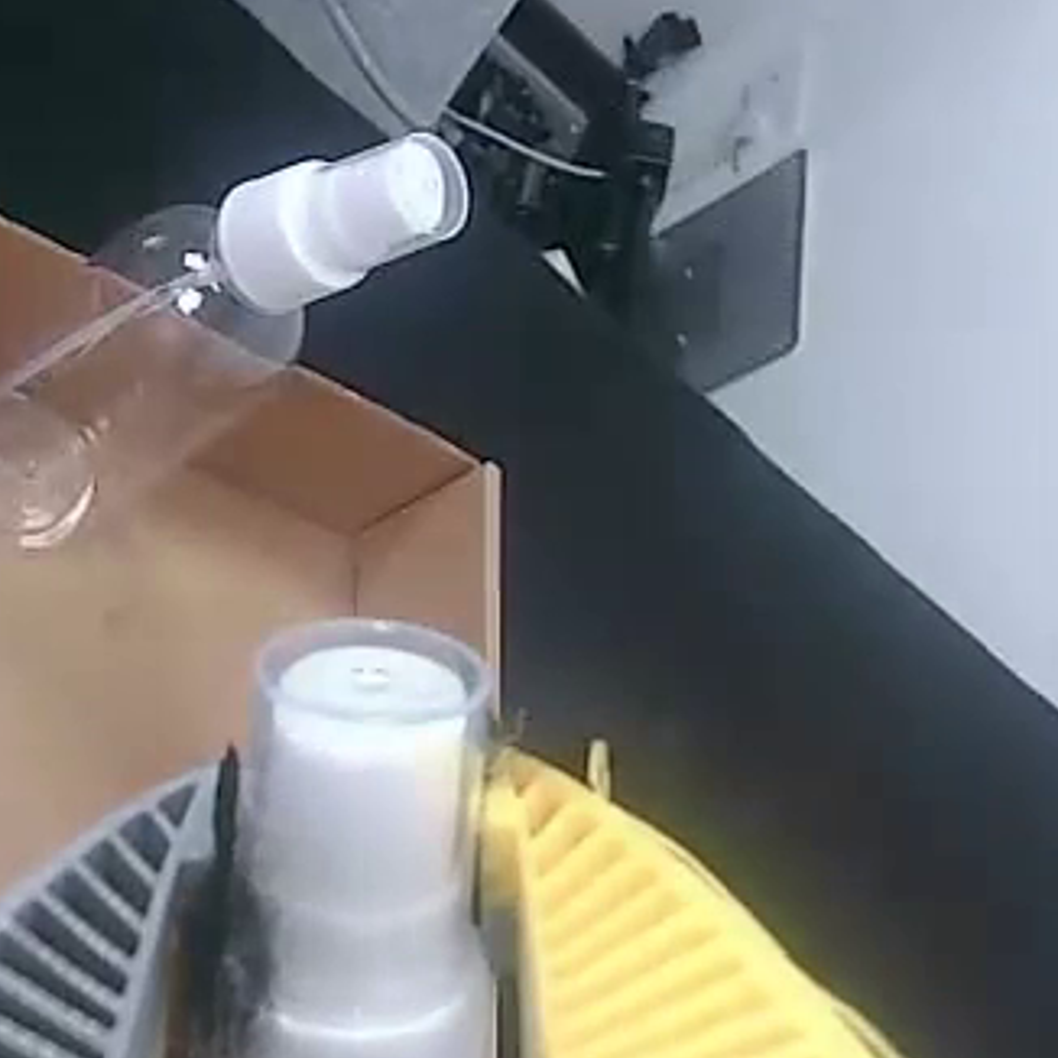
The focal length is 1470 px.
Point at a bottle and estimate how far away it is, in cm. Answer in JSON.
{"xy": [53, 442], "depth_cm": 32.2}
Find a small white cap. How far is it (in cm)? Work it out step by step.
Pixel: (306, 232)
Endpoints: (324, 162), (363, 275)
Apparent span = sqrt((363 - 324)^2 + (275 - 162)^2) = 120 px
Real span: about 1.9 cm
Distance from the camera = focal length * real span / apparent span = 1470 * 1.9 / 120 = 23.3 cm
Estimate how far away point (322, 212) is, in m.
0.241
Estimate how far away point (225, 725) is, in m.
0.362
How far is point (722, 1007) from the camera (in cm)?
9.9
